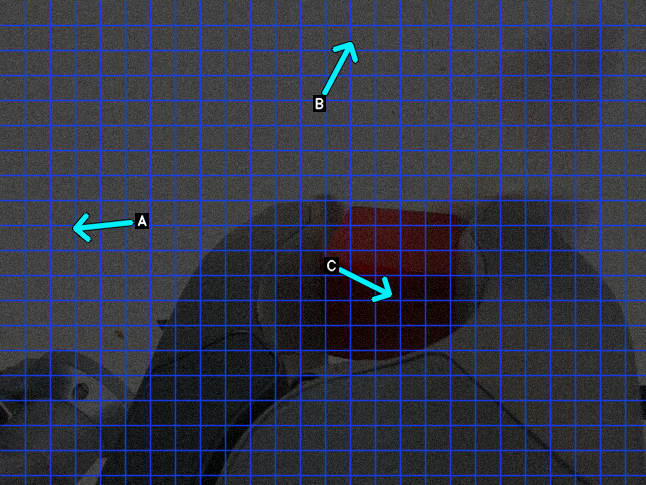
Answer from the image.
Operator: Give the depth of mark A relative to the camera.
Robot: 218 millimeters
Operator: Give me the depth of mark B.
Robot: 126 millimeters
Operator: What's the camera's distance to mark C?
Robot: 114 millimeters
